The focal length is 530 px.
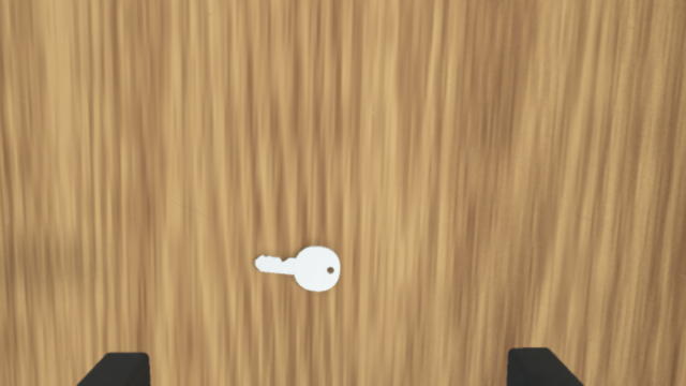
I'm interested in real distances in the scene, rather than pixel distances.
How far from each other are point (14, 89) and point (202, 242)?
117 mm

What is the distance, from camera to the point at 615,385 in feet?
0.922

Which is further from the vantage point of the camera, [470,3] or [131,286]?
[131,286]

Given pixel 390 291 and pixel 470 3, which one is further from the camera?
pixel 390 291

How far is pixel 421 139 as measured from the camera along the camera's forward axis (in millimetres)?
263

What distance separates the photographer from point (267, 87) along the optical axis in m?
0.260

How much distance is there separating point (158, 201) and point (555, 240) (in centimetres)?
20.1

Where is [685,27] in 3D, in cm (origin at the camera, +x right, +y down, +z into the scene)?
(16.3, -7.9, 25.5)

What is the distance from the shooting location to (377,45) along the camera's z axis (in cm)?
25.7

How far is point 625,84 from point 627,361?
0.143m

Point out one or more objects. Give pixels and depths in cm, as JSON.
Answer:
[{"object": "key", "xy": [306, 267], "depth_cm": 26.9}]

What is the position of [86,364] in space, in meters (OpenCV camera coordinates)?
(-0.134, 0.089, 0.280)

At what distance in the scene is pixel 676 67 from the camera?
0.846 ft

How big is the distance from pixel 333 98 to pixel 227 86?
0.170 feet

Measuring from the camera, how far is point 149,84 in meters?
0.260

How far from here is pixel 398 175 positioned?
266 mm

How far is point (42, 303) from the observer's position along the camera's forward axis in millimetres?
275
